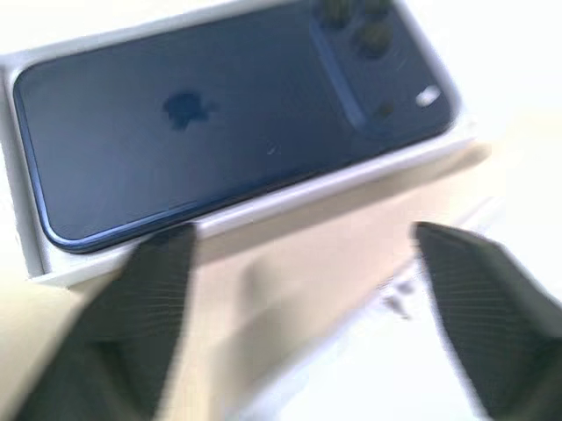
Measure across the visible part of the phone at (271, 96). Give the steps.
Physical size ~ 16.1 cm
Edge pixels: (28, 168), (421, 52)
Apparent size = sqrt((421 - 28)**2 + (168 - 52)**2) = 410 px
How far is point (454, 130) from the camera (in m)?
0.149
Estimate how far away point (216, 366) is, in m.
0.115
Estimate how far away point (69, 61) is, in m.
0.132
